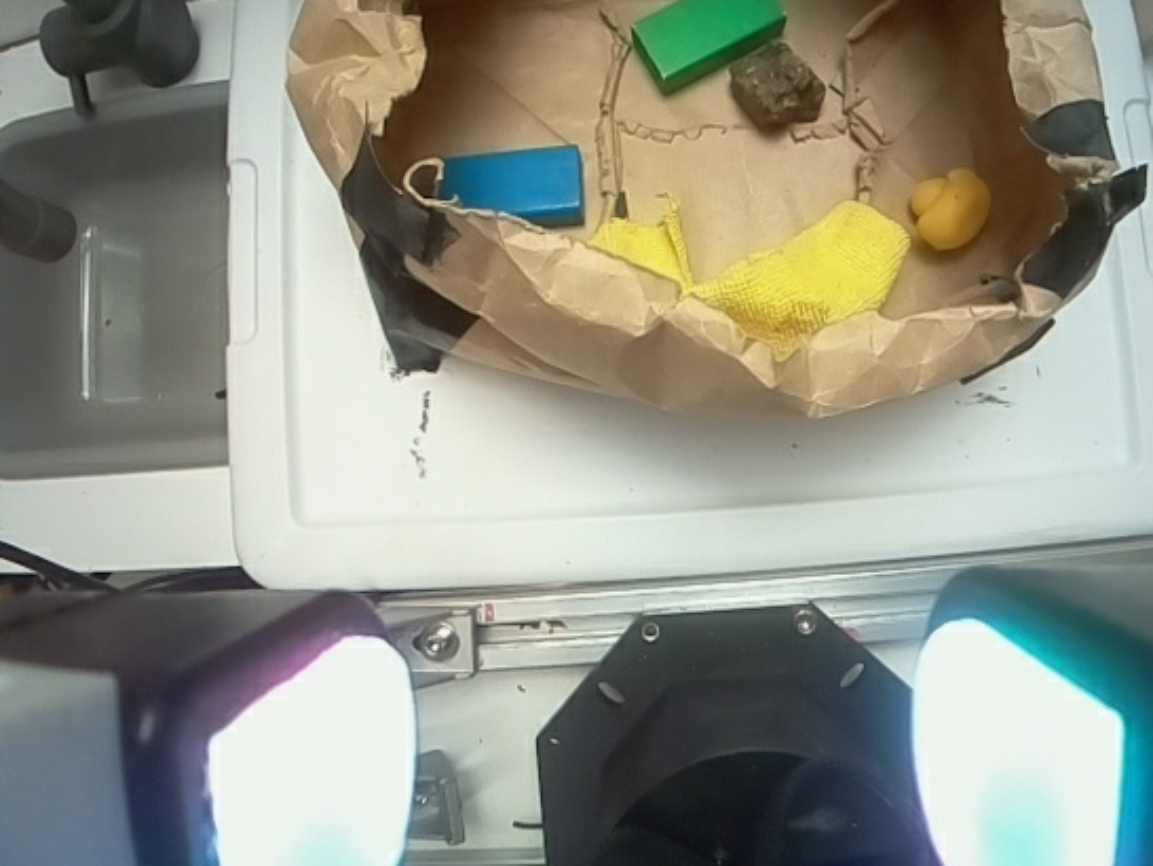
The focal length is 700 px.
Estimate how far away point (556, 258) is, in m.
0.18
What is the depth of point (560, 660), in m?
0.29
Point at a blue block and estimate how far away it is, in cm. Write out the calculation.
Pixel: (512, 186)
Edges: (440, 186), (581, 186)
Apparent span = 581 - 440 = 141 px
Actual span ≈ 5.9 cm
Depth = focal length * actual span / apparent span = 700 * 5.9 / 141 = 29.3 cm
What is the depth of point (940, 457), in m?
0.29
